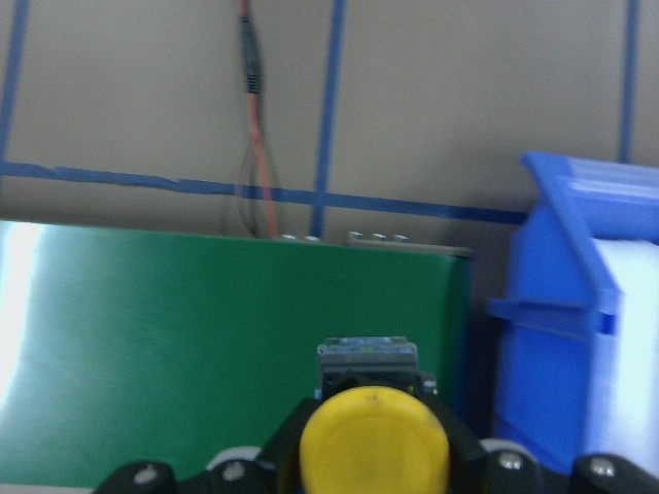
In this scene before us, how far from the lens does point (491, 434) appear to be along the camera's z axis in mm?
349

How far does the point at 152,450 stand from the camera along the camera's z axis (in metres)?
0.267

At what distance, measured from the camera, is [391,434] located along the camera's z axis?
0.387 feet

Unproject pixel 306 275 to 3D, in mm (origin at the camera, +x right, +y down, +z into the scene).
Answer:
(-17, 18, 280)

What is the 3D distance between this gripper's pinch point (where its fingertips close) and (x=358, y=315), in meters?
0.123

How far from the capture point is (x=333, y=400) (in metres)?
0.126

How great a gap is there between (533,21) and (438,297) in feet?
0.797

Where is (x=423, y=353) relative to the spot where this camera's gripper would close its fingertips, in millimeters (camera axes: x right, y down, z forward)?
(41, 5, 123)

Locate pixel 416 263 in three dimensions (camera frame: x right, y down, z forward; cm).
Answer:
(4.8, 1.2, 28.4)

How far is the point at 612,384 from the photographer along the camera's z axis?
22.9 centimetres

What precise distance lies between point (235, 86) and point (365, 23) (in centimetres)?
11.0

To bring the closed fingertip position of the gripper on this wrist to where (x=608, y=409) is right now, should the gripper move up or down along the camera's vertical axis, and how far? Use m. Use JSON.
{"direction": "down", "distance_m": 0.020}

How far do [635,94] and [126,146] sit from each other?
0.393 meters

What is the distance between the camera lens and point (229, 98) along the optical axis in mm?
353

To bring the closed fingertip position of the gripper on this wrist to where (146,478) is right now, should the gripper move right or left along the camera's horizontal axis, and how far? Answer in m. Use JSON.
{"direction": "left", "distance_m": 0.052}

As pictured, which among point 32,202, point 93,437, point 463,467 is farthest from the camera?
point 32,202

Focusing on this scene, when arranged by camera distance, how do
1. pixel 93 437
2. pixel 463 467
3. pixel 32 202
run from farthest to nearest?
1. pixel 32 202
2. pixel 93 437
3. pixel 463 467

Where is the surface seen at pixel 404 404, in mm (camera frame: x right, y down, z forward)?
(17, 41, 121)

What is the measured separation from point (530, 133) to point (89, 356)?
0.340 metres

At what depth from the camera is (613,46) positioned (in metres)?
0.374

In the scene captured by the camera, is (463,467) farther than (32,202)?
No

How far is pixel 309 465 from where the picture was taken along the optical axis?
0.111 meters

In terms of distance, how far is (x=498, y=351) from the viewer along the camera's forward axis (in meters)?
0.352

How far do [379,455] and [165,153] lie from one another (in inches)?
11.52

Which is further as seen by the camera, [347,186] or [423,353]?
[347,186]

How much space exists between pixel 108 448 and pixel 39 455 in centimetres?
3.8

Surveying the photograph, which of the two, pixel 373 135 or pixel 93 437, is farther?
pixel 373 135
